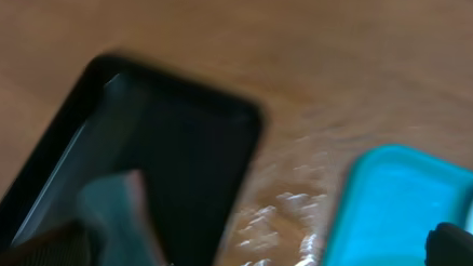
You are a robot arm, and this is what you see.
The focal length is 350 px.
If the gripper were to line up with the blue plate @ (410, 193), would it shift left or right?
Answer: right
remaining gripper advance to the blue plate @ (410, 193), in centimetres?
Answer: 21.4 cm
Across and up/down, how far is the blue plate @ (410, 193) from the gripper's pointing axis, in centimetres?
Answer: 15.4 cm right, 15.6 cm down
